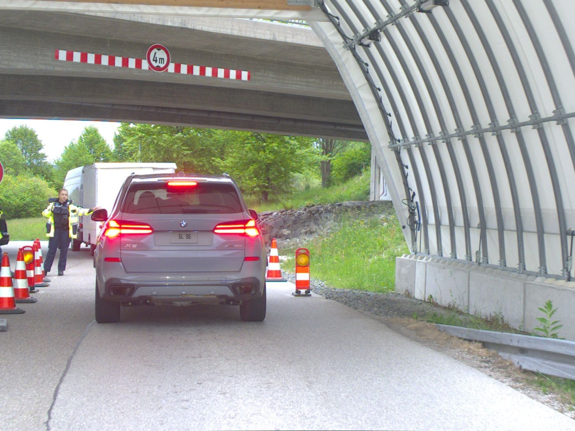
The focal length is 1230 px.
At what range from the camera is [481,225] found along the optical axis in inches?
679

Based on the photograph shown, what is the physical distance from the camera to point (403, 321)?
15559 mm

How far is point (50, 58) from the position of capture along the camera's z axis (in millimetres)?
31023

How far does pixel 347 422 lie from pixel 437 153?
35.4ft

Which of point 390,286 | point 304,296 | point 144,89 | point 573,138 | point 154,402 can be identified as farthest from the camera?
point 144,89

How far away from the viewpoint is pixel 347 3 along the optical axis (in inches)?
747

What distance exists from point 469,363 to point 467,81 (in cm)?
552

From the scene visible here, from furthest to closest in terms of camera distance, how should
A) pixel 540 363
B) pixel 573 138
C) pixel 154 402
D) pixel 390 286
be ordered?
pixel 390 286 > pixel 573 138 > pixel 540 363 > pixel 154 402

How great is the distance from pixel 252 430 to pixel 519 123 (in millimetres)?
7574

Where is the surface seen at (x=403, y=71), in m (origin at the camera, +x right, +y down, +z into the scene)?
(1.75, -2.16, 18.53)

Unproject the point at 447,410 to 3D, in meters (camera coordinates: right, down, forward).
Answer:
(1.14, 1.38, 8.75)

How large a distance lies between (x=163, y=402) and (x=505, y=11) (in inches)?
263

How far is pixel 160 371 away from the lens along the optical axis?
1063cm

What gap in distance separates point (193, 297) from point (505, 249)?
5.28 meters

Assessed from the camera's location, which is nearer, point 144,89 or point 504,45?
point 504,45

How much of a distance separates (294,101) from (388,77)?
2240 cm

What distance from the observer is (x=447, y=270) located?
58.8ft

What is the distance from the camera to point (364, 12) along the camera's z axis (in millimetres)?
18436

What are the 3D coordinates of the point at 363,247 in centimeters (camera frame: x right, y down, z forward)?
(174, 71, 2799)

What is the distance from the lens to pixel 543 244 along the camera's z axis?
15.2 meters

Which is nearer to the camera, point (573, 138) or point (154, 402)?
point (154, 402)

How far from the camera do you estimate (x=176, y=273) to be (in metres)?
13.4

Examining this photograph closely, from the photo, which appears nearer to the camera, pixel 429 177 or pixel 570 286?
pixel 570 286
